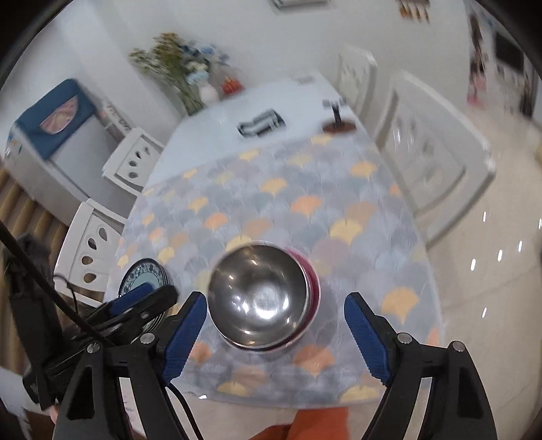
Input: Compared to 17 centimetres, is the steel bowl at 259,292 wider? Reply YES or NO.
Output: NO
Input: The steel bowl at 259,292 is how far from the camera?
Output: around 23.8 centimetres
